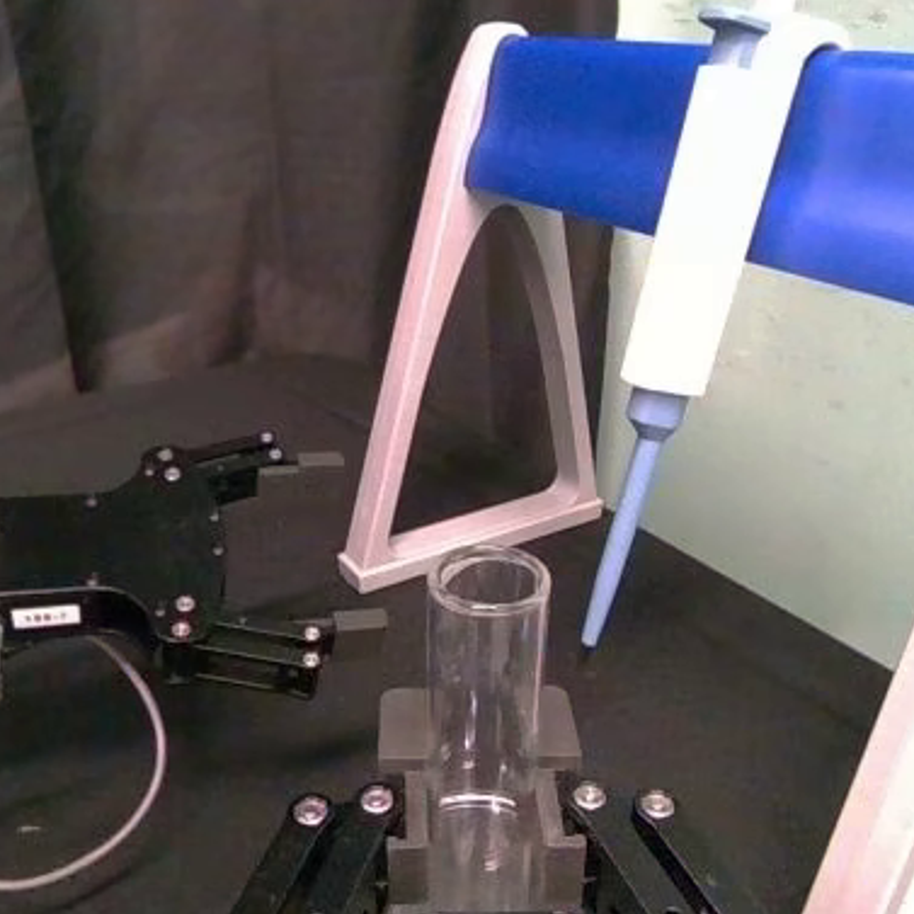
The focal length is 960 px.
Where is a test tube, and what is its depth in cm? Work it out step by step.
Position in the image: (486, 587)
Edges: (429, 727), (533, 730)
Apparent size = √((533 - 429)² + (730 - 727)²) = 104 px
Physical size ≈ 1.6 cm
Distance from the camera = focal length × physical size / apparent size = 960 × 1.6 / 104 = 14.8 cm
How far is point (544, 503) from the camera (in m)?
0.57
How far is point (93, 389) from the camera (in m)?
0.75
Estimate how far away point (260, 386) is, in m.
0.75
